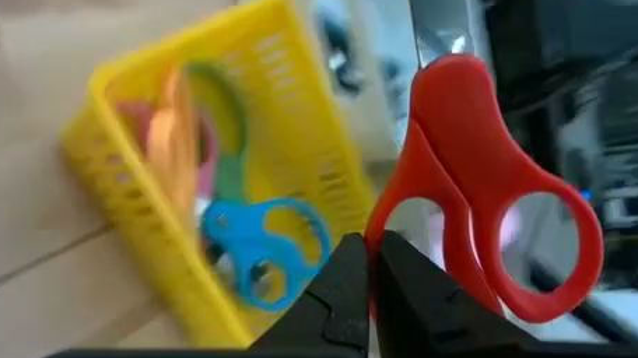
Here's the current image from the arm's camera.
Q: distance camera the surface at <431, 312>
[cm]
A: It's about 6.7 cm away.
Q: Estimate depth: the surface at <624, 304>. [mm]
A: Looks like 3514 mm.
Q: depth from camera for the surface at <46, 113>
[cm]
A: Close to 17.1 cm.
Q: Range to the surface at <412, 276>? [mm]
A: 80 mm from the camera.
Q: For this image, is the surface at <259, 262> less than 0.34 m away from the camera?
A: yes
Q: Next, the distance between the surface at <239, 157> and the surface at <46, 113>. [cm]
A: About 9.2 cm.
